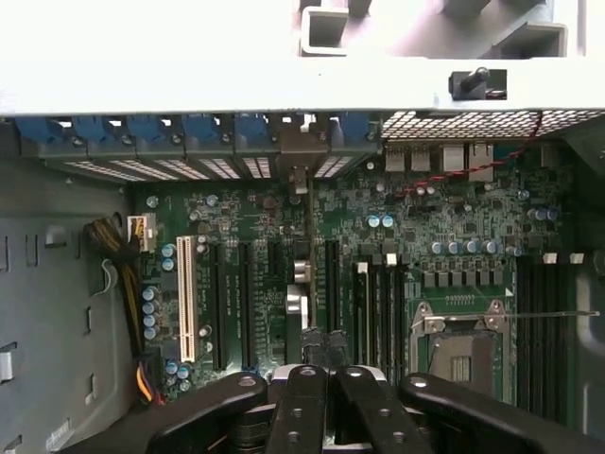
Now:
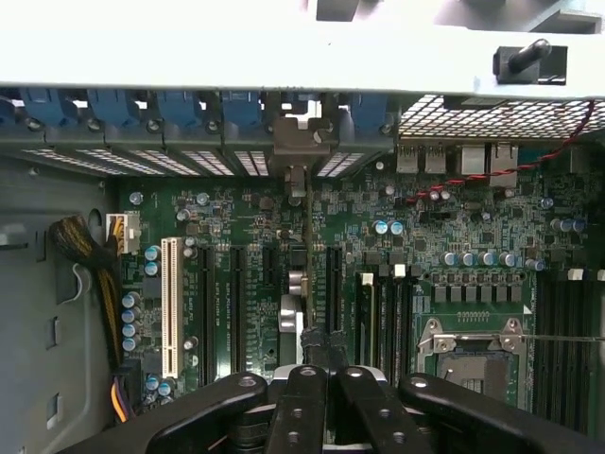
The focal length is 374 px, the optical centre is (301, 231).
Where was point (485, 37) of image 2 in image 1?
[440, 64]
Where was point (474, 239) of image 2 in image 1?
[458, 229]
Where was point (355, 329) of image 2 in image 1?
[353, 314]
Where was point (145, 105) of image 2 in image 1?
[169, 122]
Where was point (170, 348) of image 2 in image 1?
[187, 335]
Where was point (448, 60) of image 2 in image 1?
[413, 83]
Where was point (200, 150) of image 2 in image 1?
[215, 158]
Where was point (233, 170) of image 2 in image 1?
[240, 174]
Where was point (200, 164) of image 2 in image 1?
[212, 169]
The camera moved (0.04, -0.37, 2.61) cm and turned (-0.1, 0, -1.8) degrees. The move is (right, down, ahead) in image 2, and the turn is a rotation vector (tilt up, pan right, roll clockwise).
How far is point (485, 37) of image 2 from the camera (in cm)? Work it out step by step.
Match in image 1: (440, 64)
Lens distortion: small
Corrected for the turn = (440, 64) rotated by (0.1, 0, 1.8) degrees = (445, 68)
Disparity in x = 445 − 485 = -40 px
Pixels from centre = 445 − 301 = 144 px
Depth = (focal length × move right − pixels from centre × move ahead) / disparity = (374 × 0.04 − 144 × 2.61) / (-40) = (14.96 − 375.84) / (-40) = -360.88 / (-40) = 9.0 cm
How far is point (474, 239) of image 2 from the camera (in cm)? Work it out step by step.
Match in image 1: (458, 229)
Lens distortion: small
Corrected for the turn = (458, 229) rotated by (0.1, 0, 1.8) degrees = (458, 233)
Disparity in x = 458 − 474 = -16 px
Pixels from centre = 458 − 301 = 157 px
Depth = (focal length × move right − pixels from centre × move ahead) / disparity = (374 × 0.04 − 157 × 2.61) / (-16) = (14.96 − 409.77) / (-16) = -394.81 / (-16) = 24.7 cm
